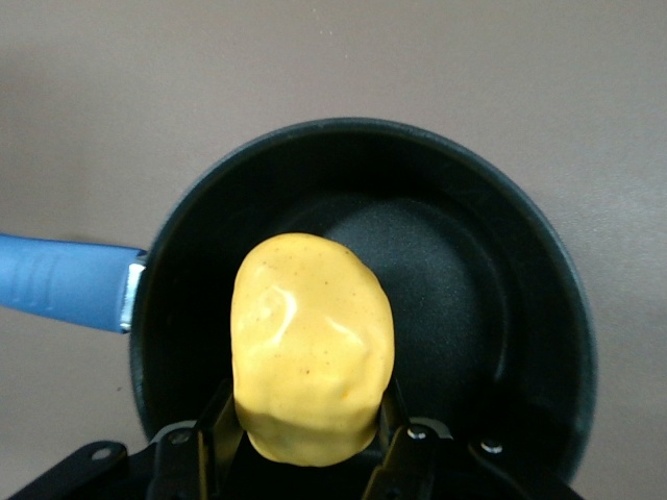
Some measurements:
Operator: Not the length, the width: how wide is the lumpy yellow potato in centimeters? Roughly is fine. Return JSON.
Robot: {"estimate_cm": 6}
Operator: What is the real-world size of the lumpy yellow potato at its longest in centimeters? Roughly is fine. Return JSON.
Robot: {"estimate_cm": 8}
